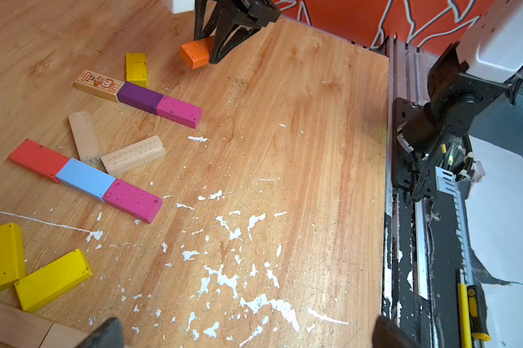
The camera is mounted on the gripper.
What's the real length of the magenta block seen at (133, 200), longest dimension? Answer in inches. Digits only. 2.5
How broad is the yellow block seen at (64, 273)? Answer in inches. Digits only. 1.2
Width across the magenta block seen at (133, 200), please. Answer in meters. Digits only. 0.030
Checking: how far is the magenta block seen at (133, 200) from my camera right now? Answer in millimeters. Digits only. 294
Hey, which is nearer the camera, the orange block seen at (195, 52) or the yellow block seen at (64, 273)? yellow block
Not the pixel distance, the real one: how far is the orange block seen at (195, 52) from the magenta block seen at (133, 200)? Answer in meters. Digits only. 0.203
